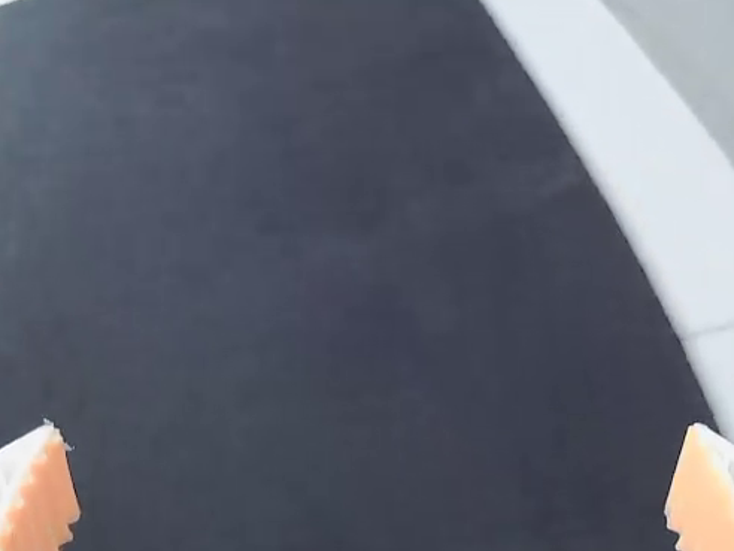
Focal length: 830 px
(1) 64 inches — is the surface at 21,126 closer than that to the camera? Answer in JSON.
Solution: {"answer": true}
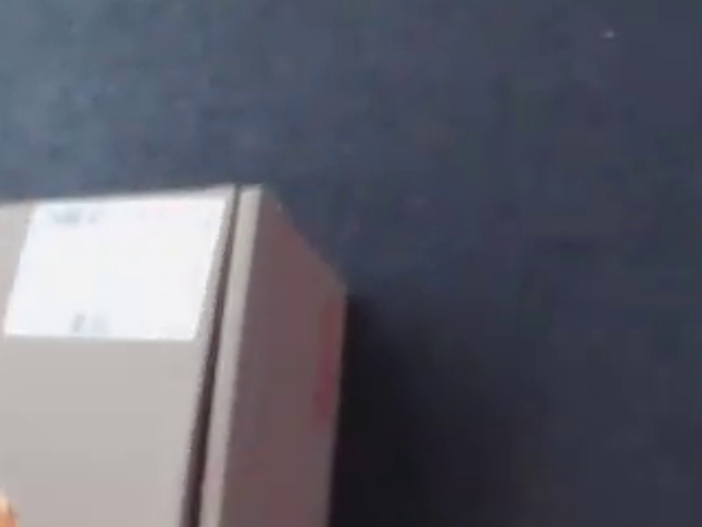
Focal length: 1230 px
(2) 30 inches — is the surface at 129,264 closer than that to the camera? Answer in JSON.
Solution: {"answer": true}
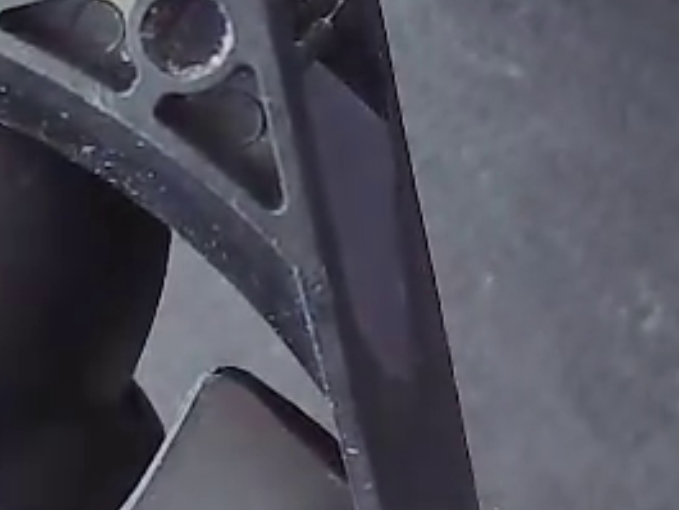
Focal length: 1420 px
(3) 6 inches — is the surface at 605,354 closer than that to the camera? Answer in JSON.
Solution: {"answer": false}
